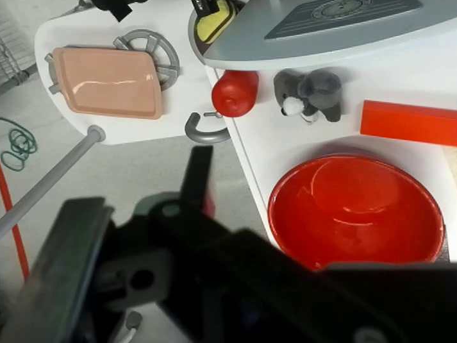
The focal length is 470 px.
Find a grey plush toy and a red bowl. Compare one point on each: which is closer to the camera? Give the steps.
Grey plush toy: pixel (321, 88), depth ≈ 38.9 cm
Red bowl: pixel (356, 211), depth ≈ 48.9 cm
Comparison: 38.9 < 48.9
Answer: grey plush toy
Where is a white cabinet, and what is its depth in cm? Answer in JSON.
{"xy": [286, 143], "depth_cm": 46.7}
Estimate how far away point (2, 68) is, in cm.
150.5
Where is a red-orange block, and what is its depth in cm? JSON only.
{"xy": [417, 123], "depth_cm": 40.6}
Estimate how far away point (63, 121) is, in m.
1.715
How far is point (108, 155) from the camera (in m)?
1.729
